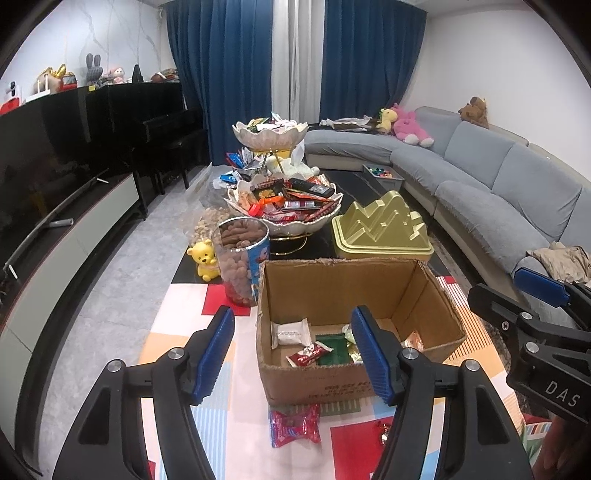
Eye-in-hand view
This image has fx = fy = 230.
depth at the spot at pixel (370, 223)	39.6cm.
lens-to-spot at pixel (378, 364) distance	7.7cm.
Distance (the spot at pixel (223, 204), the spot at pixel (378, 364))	54.8cm.
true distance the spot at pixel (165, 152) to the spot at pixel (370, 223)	186.4cm.
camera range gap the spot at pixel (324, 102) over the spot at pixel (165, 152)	57.4cm.
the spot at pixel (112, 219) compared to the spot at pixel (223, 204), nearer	The spot at pixel (223, 204).
